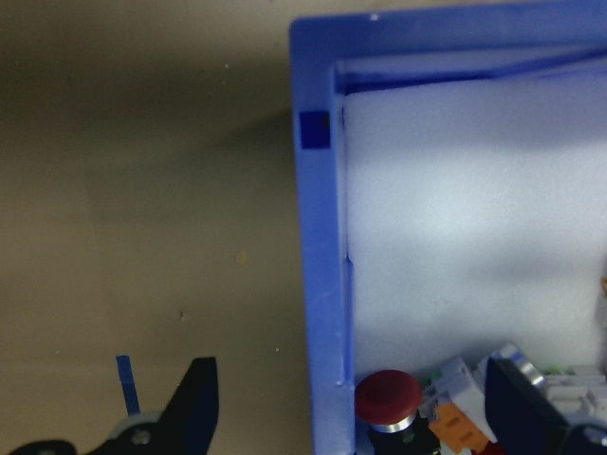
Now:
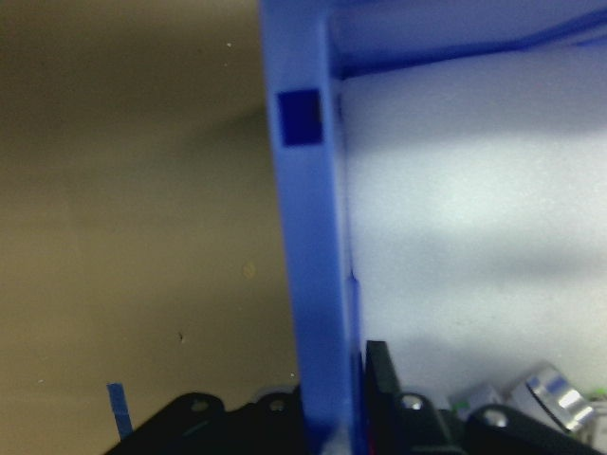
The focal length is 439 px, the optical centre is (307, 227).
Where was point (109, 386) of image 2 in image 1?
[118, 357]
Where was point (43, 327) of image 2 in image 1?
[61, 305]
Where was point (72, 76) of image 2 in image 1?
[94, 90]
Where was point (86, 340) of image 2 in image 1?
[99, 317]
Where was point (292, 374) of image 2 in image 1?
[277, 348]
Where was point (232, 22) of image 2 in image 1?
[230, 48]
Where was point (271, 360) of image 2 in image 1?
[259, 336]
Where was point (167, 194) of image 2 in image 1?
[172, 191]
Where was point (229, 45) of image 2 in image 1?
[226, 66]
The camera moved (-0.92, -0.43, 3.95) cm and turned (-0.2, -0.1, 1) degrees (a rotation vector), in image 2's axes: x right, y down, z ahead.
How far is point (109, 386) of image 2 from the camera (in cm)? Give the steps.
Match in image 1: (118, 357)
Lens distortion: small
Corrected for the turn = (118, 357) rotated by (0.2, 0.1, -1) degrees = (121, 359)
Disparity in y = 359 - 386 = -27 px
Pixels from centre = 359 - 227 = 132 px
Depth = (focal length * move down - pixels from centre * move ahead) / disparity = (439 * (-0.43) - 132 * 3.95) / (-27) = (-188.77 - 521.4) / (-27) = -710.17 / (-27) = 26.3 cm
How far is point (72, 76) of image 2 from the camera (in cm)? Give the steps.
Match in image 1: (94, 90)
Lens distortion: small
Corrected for the turn = (94, 90) rotated by (0.2, 0.1, -1) degrees = (92, 92)
Disparity in x = 92 - 72 = 20 px
Pixels from centre = 92 - 307 = -215 px
Depth = (focal length * move right - pixels from centre * move ahead) / disparity = (439 * (-0.92) - (-215) * 3.95) / 20 = (-403.88 - (-849.25)) / 20 = 445.37 / 20 = 22.3 cm
